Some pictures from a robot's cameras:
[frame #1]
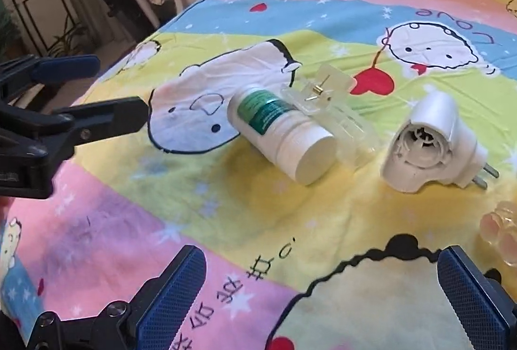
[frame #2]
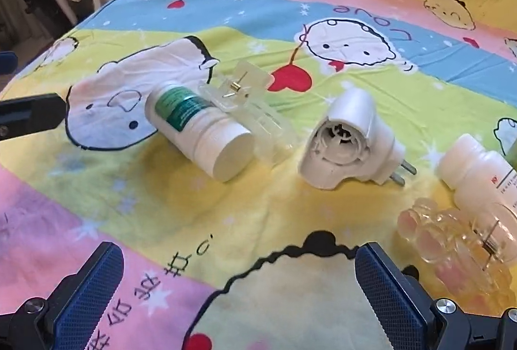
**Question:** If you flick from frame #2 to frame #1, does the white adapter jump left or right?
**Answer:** right

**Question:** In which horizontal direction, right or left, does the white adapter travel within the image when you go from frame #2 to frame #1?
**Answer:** right

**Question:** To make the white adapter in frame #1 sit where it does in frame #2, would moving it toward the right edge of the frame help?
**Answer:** no

